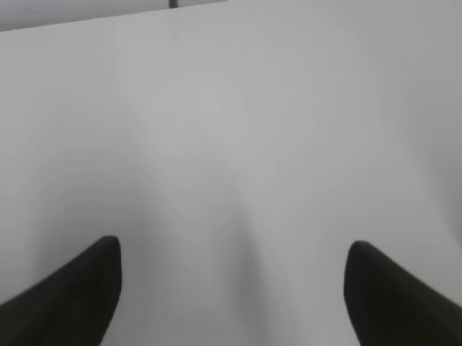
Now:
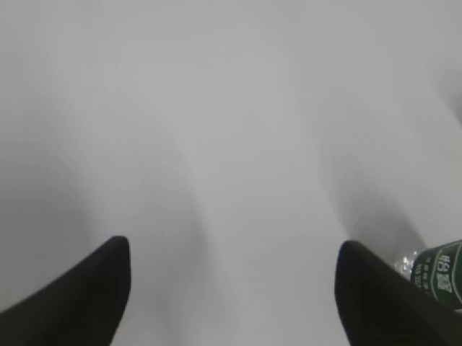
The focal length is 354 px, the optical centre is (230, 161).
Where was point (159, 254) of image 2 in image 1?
[243, 250]
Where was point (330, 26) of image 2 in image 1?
[413, 18]
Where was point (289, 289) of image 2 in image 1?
hidden
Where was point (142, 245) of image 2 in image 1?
[226, 240]
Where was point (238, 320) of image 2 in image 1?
[335, 327]
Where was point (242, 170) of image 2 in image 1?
[328, 165]
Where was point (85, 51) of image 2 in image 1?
[165, 56]
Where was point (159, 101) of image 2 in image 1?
[237, 99]
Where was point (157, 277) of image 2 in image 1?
[243, 275]
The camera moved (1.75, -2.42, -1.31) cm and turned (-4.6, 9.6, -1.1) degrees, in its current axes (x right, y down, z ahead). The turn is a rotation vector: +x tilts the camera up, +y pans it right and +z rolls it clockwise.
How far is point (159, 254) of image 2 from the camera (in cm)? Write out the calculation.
Same point in image 1: (243, 250)
Lens distortion: small
Corrected for the turn = (243, 250) rotated by (4.6, -9.6, 1.1) degrees = (182, 221)
Shift in y = 221 − 254 = -33 px
Pixels from centre = 221 − 161 = 60 px
Depth = (focal length × move down − pixels from centre × move ahead) ÷ shift = (354 × (-2.42) − 60 × (-1.31)) ÷ (-33) = (-856.68 − (-78.6)) ÷ (-33) = -778.08 ÷ (-33) = 23.6 cm
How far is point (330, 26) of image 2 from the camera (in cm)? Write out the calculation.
Same point in image 1: (413, 18)
Lens distortion: small
Corrected for the turn = (413, 18) rotated by (4.6, -9.6, 1.1) degrees = (351, -2)
Shift in y = -2 − 26 = -28 px
Pixels from centre = -2 − 161 = -163 px
Depth = (focal length × move down − pixels from centre × move ahead) ÷ shift = (354 × (-2.42) − (-163) × (-1.31)) ÷ (-28) = (-856.68 − 213.53) ÷ (-28) = -1070.21 ÷ (-28) = 38.2 cm
